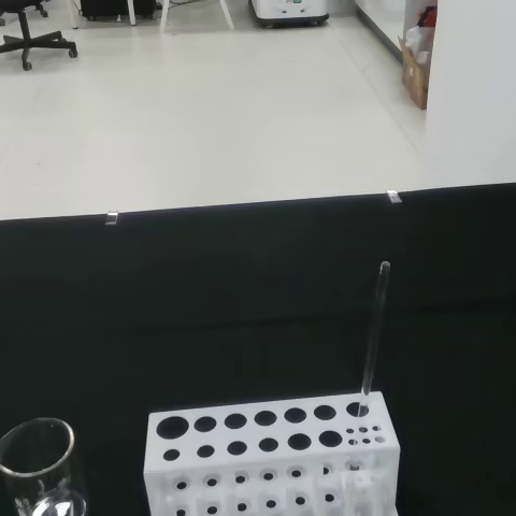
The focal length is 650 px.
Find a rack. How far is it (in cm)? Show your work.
Pixel: (269, 461)
Opposite edges: (145, 454), (398, 454)
Size in the image = 398 − 145 = 253 px
Real size ≈ 22.8 cm
Distance from the camera = focal length × real size ÷ size in the image = 650 × 22.8 ÷ 253 = 58.6 cm
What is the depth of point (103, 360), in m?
0.828
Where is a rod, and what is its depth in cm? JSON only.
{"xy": [372, 333], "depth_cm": 59.5}
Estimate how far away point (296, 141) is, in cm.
325.0
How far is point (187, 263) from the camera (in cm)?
101.1
